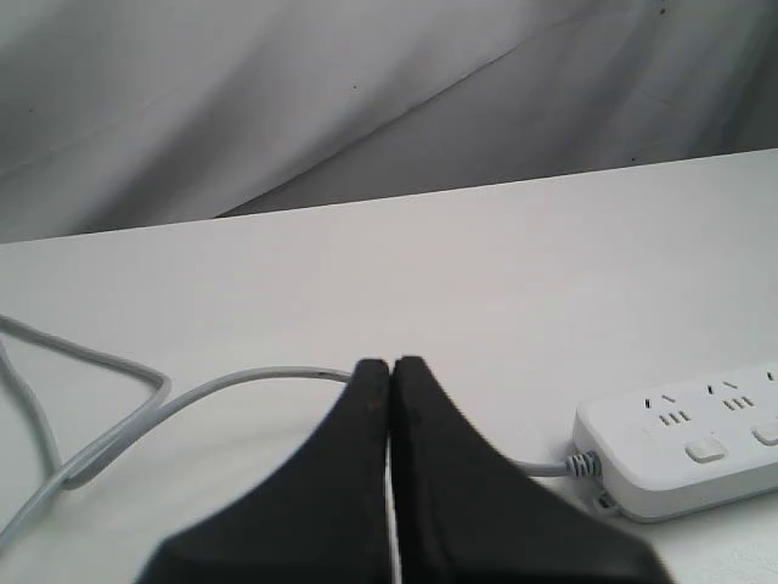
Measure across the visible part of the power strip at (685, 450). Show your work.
Actual size ≈ 7.3 cm
Edges: (671, 385), (698, 510)
Apparent size = sqrt((698 - 671)^2 + (510 - 385)^2) = 128 px
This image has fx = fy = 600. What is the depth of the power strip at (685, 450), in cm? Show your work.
Depth = focal length * actual size / apparent size = 600 * 7.3 / 128 = 34.2 cm
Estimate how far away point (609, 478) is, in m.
0.316
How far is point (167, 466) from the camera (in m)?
0.357
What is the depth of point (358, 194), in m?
0.972
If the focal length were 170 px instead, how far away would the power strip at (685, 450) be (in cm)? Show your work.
Depth = focal length * actual size / apparent size = 170 * 7.3 / 128 = 9.7 cm
